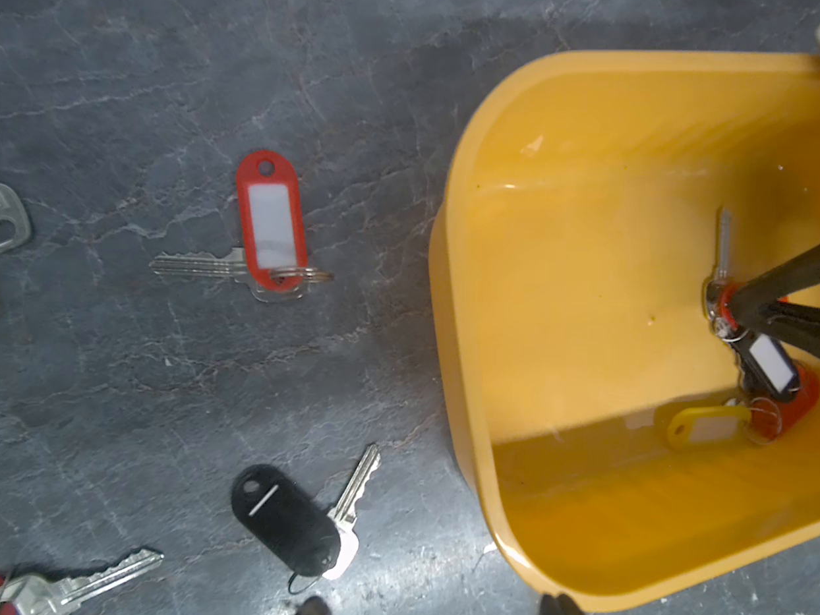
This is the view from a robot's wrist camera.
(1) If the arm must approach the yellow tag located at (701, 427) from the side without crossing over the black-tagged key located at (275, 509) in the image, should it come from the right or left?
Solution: right
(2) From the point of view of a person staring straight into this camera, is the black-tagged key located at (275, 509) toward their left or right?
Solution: right
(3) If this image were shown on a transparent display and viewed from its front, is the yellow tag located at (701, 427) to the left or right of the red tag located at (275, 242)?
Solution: right
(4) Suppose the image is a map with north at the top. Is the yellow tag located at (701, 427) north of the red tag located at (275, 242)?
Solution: no
